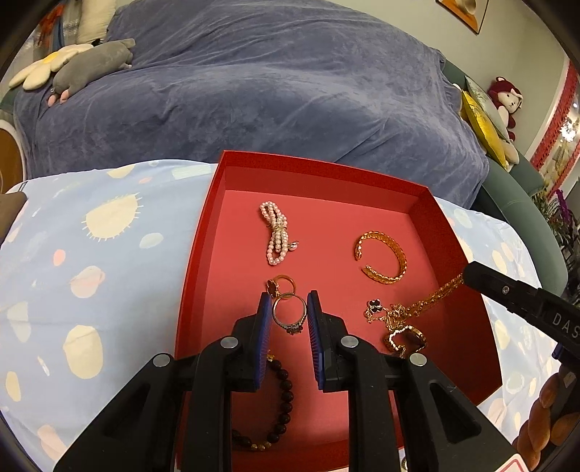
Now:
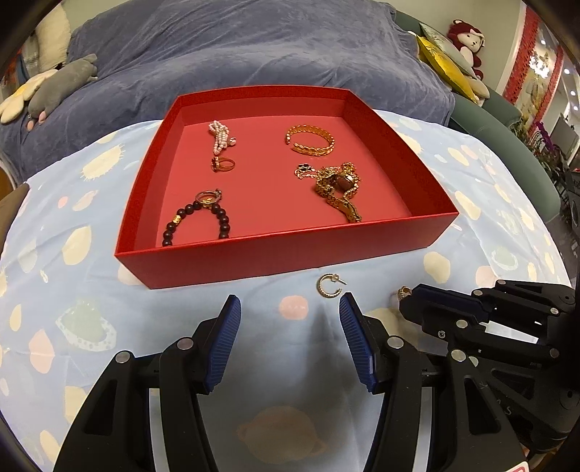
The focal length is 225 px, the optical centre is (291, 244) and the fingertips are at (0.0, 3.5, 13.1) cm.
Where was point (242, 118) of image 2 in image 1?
[299, 198]
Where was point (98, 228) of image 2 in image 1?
[109, 343]
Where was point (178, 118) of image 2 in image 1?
[221, 183]
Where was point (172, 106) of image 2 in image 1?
[217, 163]
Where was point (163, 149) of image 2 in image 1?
[205, 239]
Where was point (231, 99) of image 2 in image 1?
[291, 172]
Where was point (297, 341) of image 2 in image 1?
out of view
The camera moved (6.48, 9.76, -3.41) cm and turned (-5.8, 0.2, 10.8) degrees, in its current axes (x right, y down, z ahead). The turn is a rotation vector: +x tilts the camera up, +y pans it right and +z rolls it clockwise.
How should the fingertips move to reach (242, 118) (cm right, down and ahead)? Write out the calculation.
Match in image 1: (299, 198)
Lens distortion: too large to triangulate
Depth ≈ 27.2 cm
Right of the camera ≈ -6.8 cm
Down from the camera ≈ -17.4 cm
From the fingertips = (right, down, depth) - fingertips = (-6.8, -17.4, 27.2) - (0.0, 3.5, 13.1) = (-6.8, -20.9, 14.1) cm
Between the fingers? no
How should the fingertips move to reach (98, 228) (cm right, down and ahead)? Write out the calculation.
Match in image 1: (109, 343)
Lens distortion: too large to triangulate
Depth ≈ 15.6 cm
Right of the camera ≈ -18.6 cm
Down from the camera ≈ -1.5 cm
From the fingertips = (right, down, depth) - fingertips = (-18.6, -1.5, 15.6) - (0.0, 3.5, 13.1) = (-18.6, -5.0, 2.5) cm
Between the fingers? no
